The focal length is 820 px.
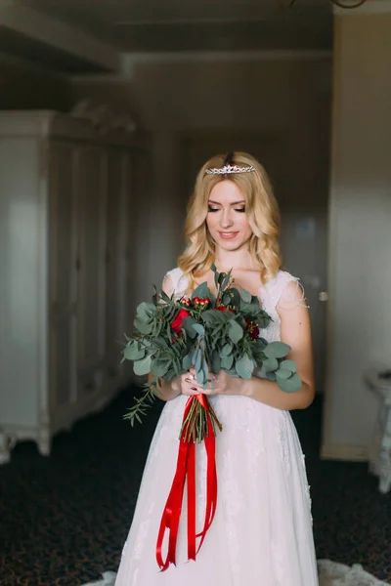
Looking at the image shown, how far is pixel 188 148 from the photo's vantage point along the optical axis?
734cm

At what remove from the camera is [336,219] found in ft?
16.6

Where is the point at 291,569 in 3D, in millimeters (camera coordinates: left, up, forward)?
(-291, -838, 2477)

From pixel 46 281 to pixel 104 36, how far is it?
218 centimetres

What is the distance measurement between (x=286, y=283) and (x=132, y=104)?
16.6ft

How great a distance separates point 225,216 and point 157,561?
1071mm

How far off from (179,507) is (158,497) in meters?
0.11

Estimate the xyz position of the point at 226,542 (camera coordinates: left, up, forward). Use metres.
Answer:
(-0.09, -0.76, 2.49)

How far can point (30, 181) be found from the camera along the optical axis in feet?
16.8

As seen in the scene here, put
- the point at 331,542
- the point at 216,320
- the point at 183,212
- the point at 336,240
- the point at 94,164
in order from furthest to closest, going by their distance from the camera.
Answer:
the point at 183,212, the point at 94,164, the point at 336,240, the point at 331,542, the point at 216,320

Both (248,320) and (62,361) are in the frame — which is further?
(62,361)

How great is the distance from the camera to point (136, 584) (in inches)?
100

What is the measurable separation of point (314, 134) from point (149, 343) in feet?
16.6

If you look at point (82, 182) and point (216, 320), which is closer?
point (216, 320)

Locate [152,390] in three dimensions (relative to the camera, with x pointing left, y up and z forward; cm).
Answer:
(13, -29, 240)

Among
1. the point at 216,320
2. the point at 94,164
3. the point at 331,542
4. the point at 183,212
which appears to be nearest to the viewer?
the point at 216,320

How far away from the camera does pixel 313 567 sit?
8.55ft

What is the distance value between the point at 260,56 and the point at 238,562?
5.34m

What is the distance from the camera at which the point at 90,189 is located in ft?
19.6

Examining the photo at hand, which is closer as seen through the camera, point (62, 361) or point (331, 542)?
point (331, 542)

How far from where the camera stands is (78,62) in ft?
21.4

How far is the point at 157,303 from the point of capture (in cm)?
239

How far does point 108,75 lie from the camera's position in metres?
7.26
